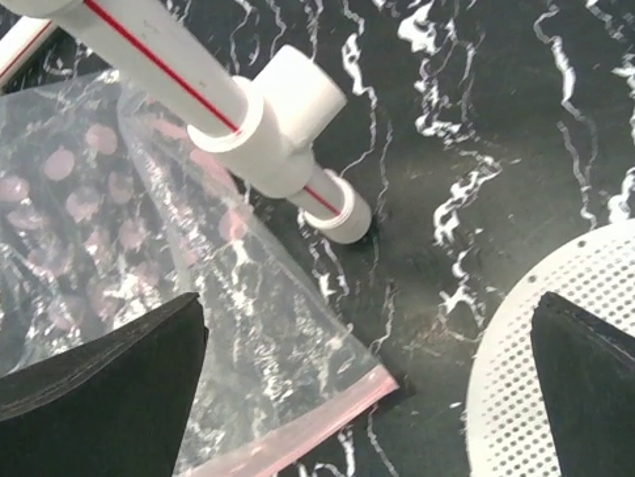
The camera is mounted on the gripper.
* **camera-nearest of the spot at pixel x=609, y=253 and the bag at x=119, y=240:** the spot at pixel x=609, y=253
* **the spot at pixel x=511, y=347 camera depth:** 0.269 m
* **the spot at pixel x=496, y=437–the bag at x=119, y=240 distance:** 0.276 m
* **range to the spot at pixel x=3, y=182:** 0.418 m
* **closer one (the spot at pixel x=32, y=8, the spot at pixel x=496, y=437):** the spot at pixel x=32, y=8
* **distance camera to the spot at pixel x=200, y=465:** 0.378 m
